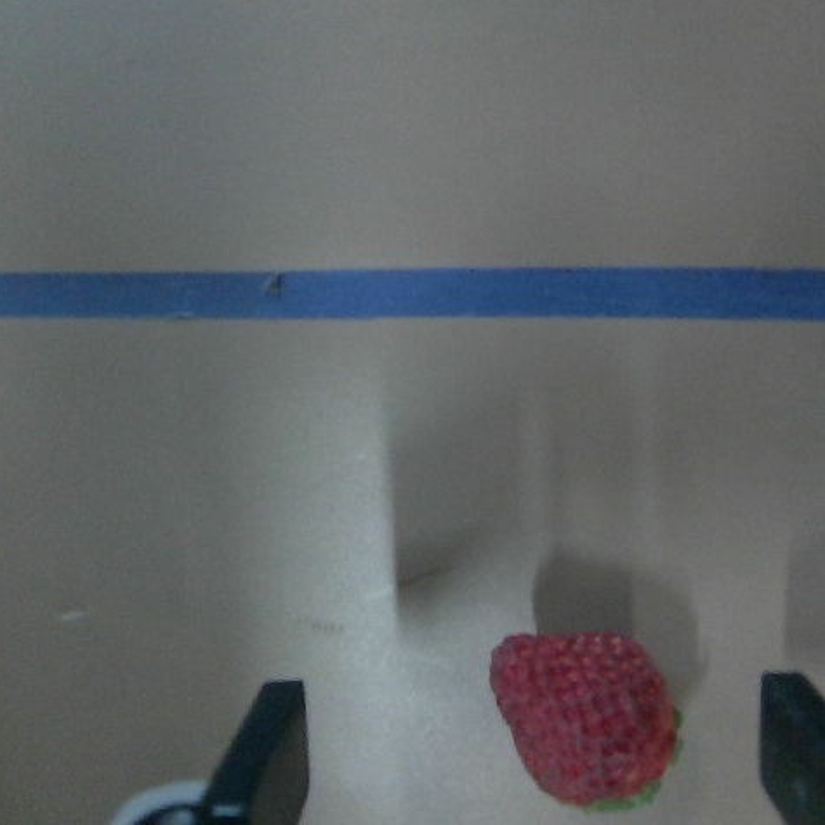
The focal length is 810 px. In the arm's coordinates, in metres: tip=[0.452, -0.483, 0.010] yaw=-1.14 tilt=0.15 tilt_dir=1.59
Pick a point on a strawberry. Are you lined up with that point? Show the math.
Strawberry: at (582, 699)
Spot straight below the gripper: (530, 695)
Error right in the image ≈ 0.010 m
Error up in the image ≈ 0.000 m
Image right, in the arm's axes = (cos(yaw), sin(yaw)) = (cos(-1.14), sin(-1.14)) = (0.418, -0.909)
Image up, in the arm's axes = (-sin(yaw), cos(yaw)) = (0.909, 0.418)
Move = error right · image right + error up · image up = 0.010 · (0.418, -0.909) + 0.000 · (0.909, 0.418) = (0.004, -0.009) m
Target = tip + move = (0.452, -0.483) + (0.004, -0.009) = (0.456, -0.492) m
Distance to move = √(0.004² + (-0.009)²) = 0.010 m
Lined up (within 0.02 m)? 0.010 < 0.02, so yes
